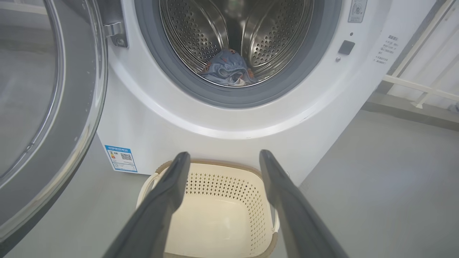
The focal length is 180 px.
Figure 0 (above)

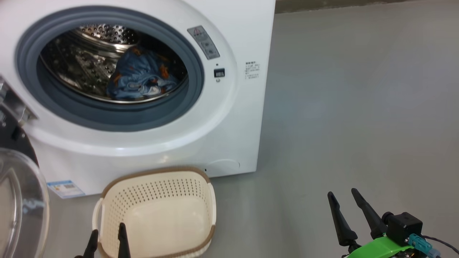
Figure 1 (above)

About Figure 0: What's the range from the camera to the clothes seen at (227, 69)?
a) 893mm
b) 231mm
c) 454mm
c

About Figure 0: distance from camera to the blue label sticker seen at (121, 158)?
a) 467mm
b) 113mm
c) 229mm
a

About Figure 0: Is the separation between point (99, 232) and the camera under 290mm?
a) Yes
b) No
b

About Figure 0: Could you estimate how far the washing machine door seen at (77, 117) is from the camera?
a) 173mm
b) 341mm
a

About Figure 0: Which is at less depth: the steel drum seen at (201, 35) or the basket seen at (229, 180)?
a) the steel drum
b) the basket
b

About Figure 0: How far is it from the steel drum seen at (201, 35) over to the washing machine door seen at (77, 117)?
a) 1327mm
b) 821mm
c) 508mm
c

